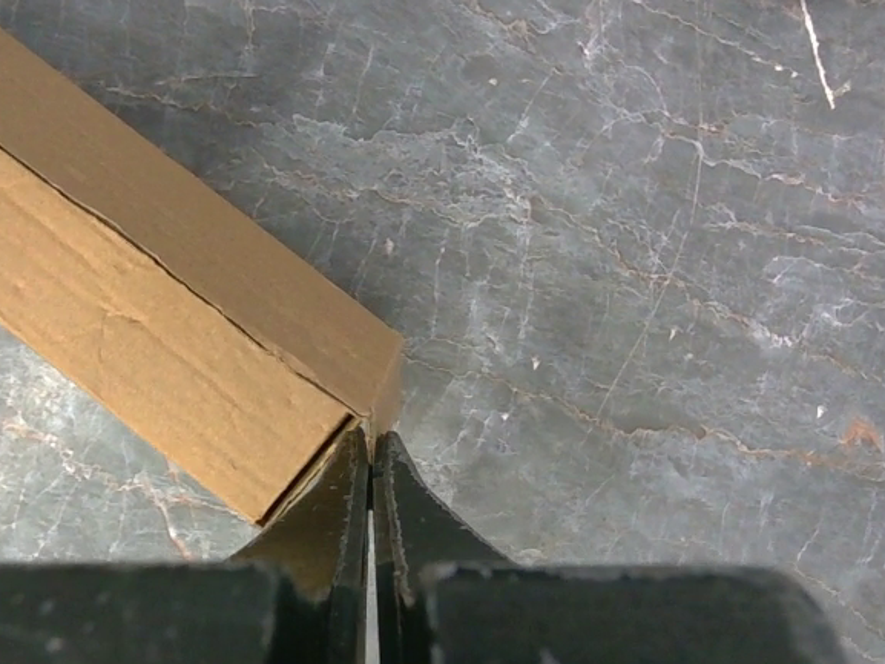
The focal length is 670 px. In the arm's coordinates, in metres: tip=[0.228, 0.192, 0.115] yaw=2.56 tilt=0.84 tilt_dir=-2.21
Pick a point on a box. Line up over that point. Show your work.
Box: pixel (230, 353)
Where the gripper would land: (356, 399)
Gap right in the picture ≈ -0.033 m
Gap up in the picture ≈ 0.020 m
Picture right, in the arm's axes = (cos(yaw), sin(yaw)) = (cos(2.56), sin(2.56)) = (-0.836, 0.549)
Picture up, in the arm's axes = (-sin(yaw), cos(yaw)) = (-0.549, -0.836)
Move = gap right · picture right + gap up · picture up = -0.033 · (-0.836, 0.549) + 0.020 · (-0.549, -0.836) = (0.017, -0.035) m
Target = tip + move = (0.228, 0.192) + (0.017, -0.035) = (0.245, 0.157) m
Length of the move = √(0.017² + (-0.035)²) = 0.039 m
Lined up already (within 0.02 m)? 0.039 ≥ 0.02, so no
